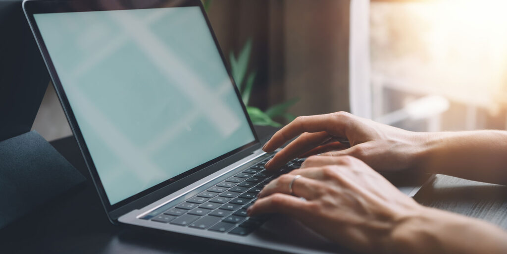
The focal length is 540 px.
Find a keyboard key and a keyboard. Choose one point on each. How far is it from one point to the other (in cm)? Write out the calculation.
Keyboard key: at (204, 222), depth ≈ 50.1 cm
Keyboard: at (227, 203), depth ≈ 54.0 cm
Difference in the image plane ≈ 2.2 cm
Depth difference = 54.0 - 50.1 = 3.9 cm
Total distance = √(difference in the image plane² + depth difference²) = √(2.2² + 3.9²) = 4.5 cm
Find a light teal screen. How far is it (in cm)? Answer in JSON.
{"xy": [145, 92], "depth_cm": 61.4}
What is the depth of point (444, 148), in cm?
61.3
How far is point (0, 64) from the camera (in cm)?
57.8
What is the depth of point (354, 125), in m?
0.63
